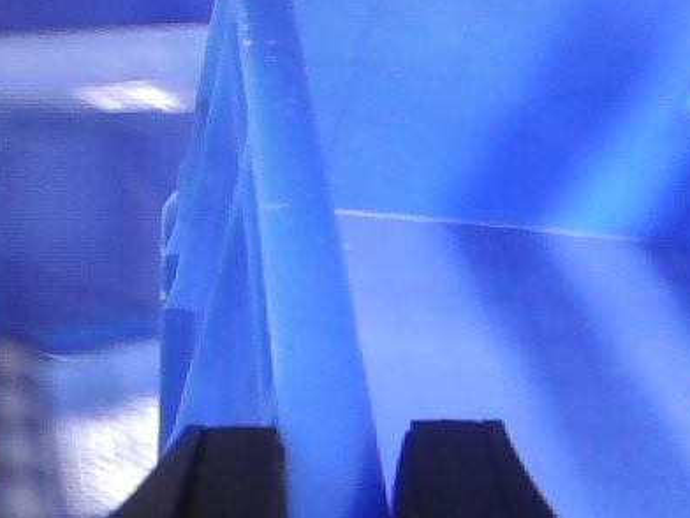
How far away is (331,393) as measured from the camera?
0.12m

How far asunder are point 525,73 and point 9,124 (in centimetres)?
25.8

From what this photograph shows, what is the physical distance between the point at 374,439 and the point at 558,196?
292 millimetres

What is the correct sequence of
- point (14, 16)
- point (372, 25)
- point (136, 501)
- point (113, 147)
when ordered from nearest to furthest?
point (136, 501), point (372, 25), point (113, 147), point (14, 16)

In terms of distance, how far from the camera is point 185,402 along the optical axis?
0.28 metres

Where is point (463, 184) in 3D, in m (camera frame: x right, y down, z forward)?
(0.052, -0.033, 0.381)

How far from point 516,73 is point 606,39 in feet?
0.13

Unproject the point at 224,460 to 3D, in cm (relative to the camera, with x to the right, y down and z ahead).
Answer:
(-1.5, 2.5, 10.7)

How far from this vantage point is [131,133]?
18.10 inches

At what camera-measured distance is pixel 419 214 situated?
39.7cm

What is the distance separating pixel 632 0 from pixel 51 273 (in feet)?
1.17

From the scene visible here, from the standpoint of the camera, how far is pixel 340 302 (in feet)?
0.44

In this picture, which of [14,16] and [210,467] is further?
[14,16]

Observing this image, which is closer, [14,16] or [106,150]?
[106,150]

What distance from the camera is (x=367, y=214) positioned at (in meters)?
0.39

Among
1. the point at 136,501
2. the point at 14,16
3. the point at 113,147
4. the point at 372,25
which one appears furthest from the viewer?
the point at 14,16

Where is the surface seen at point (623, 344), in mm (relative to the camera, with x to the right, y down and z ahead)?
(125, 38, 395)

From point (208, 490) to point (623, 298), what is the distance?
0.34 metres

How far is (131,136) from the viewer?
1.513ft

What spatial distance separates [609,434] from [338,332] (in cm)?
26.0

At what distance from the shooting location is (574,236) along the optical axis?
0.41m

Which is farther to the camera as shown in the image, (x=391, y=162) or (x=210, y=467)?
(x=391, y=162)

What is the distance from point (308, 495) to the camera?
0.12m
